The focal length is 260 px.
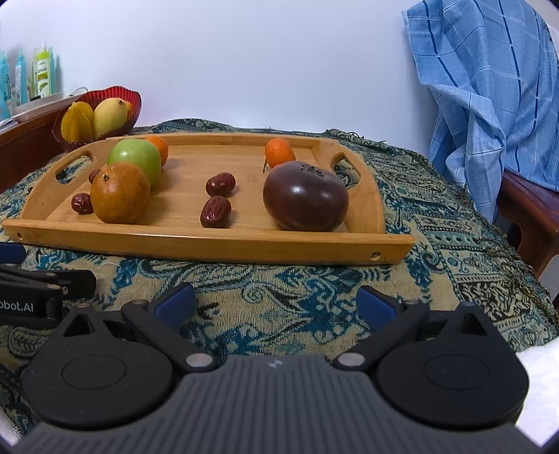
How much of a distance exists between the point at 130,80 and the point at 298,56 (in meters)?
0.480

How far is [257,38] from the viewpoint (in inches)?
21.32

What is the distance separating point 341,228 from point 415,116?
61.8cm

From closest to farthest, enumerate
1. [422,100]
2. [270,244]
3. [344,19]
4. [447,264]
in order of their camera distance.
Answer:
1. [270,244]
2. [447,264]
3. [344,19]
4. [422,100]

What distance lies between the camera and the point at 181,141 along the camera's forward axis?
37.5 cm

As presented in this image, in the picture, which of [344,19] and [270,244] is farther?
[344,19]

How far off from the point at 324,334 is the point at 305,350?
16 millimetres

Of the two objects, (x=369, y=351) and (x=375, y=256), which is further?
(x=375, y=256)

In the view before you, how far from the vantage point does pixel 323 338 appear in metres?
0.143

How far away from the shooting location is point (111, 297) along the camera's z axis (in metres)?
0.149

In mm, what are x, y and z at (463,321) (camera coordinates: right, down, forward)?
(63, 34, 67)

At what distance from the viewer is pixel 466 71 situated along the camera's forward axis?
0.443 metres

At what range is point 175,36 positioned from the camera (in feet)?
1.739

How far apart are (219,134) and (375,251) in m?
0.296

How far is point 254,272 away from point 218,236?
3.6cm

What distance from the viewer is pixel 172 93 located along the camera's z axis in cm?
61.9

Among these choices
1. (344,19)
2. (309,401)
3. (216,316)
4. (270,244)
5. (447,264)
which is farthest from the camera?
(344,19)

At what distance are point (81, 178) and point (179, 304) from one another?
10.91 inches

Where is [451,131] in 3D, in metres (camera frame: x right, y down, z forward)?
(0.468, -0.242, 0.551)

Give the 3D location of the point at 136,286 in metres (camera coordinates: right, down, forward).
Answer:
(-0.097, 0.044, 0.159)

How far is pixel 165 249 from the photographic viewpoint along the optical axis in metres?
0.173

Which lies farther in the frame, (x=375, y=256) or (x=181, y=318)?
(x=375, y=256)

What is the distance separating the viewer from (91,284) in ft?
0.463
